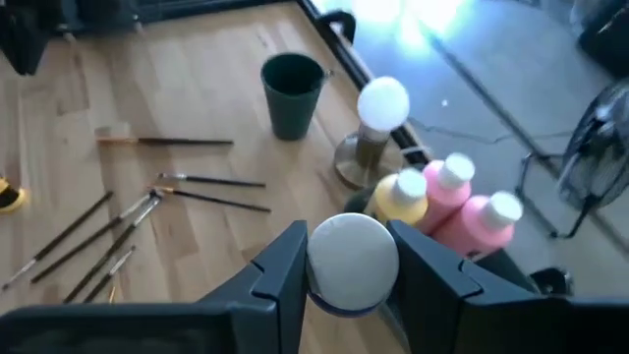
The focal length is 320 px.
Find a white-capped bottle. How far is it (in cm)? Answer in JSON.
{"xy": [351, 258], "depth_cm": 8.9}
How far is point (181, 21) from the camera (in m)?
0.59
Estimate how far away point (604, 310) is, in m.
0.03
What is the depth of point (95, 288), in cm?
34.2
